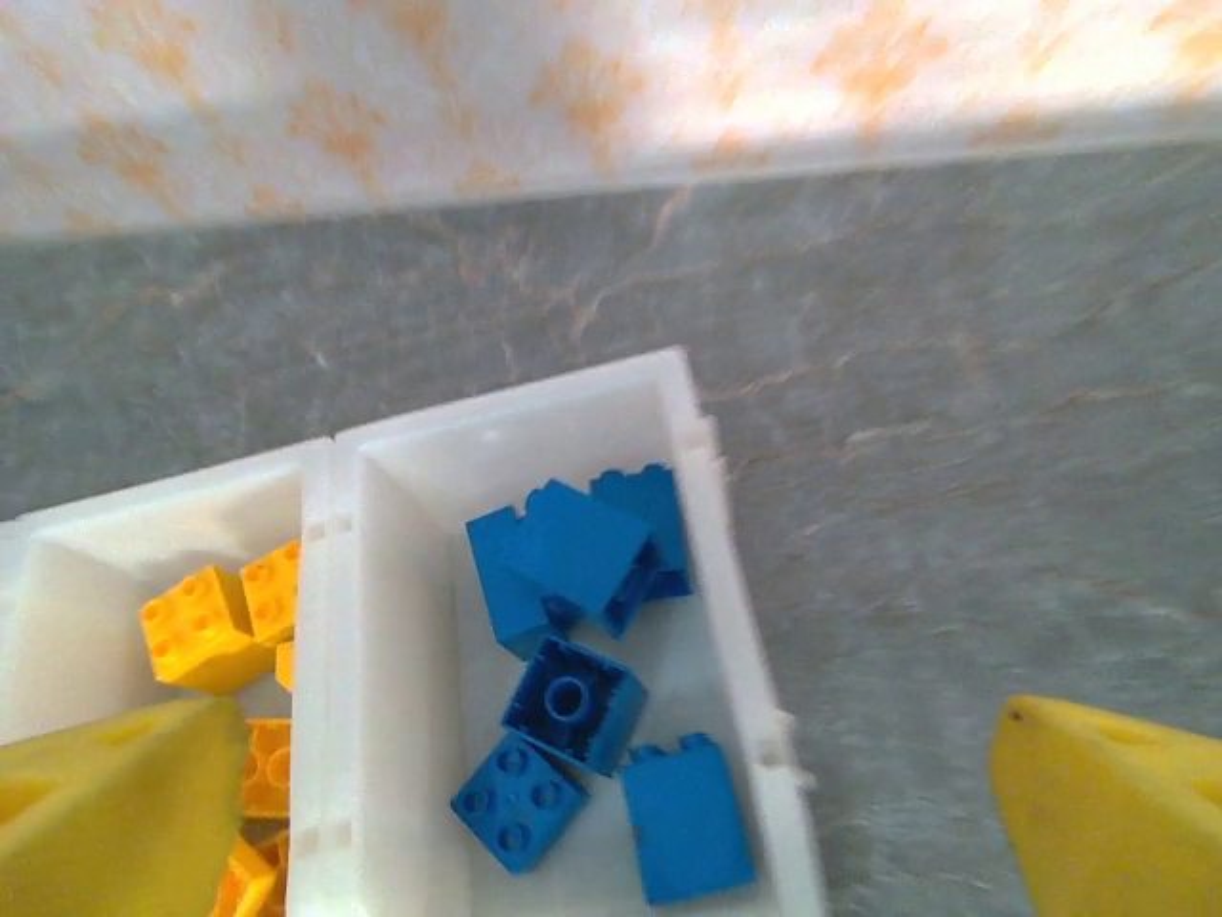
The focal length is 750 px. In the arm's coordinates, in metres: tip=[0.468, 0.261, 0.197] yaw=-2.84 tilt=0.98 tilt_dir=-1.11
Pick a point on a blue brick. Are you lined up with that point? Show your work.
Blue brick: pixel (516, 803)
Going straight down, the gripper lands at: (729, 809)
Error right in the image ≈ -0.069 m
Error up in the image ≈ 0.003 m
Image right, in the arm's axes = (cos(yaw), sin(yaw)) = (cos(-2.84), sin(-2.84)) = (-0.955, -0.297)
Image up, in the arm's axes = (-sin(yaw), cos(yaw)) = (0.297, -0.955)
Move = error right × image right + error up × image up = -0.069 × (-0.955, -0.297) + 0.003 × (0.297, -0.955) = (0.067, 0.018) m
New position = tip + move = (0.468, 0.261) + (0.067, 0.018) = (0.535, 0.279) m
Length of the move = √(0.067² + 0.018²) = 0.069 m
Lined up (within 0.02 m)? 0.069 ≥ 0.02, so no
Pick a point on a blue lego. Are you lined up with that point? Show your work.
Blue lego: pixel (690, 831)
Going straight down, the gripper lands at: (729, 809)
Error right in the image ≈ -0.012 m
Error up in the image ≈ -0.006 m
Image right, in the arm's axes = (cos(yaw), sin(yaw)) = (cos(-2.84), sin(-2.84)) = (-0.955, -0.297)
Image up, in the arm's axes = (-sin(yaw), cos(yaw)) = (0.297, -0.955)
Move = error right × image right + error up × image up = -0.012 × (-0.955, -0.297) + (-0.006) × (0.297, -0.955) = (0.010, 0.009) m
New position = tip + move = (0.468, 0.261) + (0.010, 0.009) = (0.478, 0.270) m
Length of the move = √(0.010² + 0.009²) = 0.013 m
Lined up (within 0.02 m)? 0.013 < 0.02, so yes
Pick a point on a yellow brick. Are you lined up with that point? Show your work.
Yellow brick: pixel (270, 581)
Going straight down, the gripper lands at: (729, 809)
Error right in the image ≈ -0.162 m
Error up in the image ≈ 0.076 m
Image right, in the arm's axes = (cos(yaw), sin(yaw)) = (cos(-2.84), sin(-2.84)) = (-0.955, -0.297)
Image up, in the arm's axes = (-sin(yaw), cos(yaw)) = (0.297, -0.955)
Move = error right × image right + error up × image up = -0.162 × (-0.955, -0.297) + 0.076 × (0.297, -0.955) = (0.177, -0.024) m
New position = tip + move = (0.468, 0.261) + (0.177, -0.024) = (0.645, 0.237) m
Length of the move = √(0.177² + (-0.024)²) = 0.179 m
Lined up (within 0.02 m)? 0.179 ≥ 0.02, so no
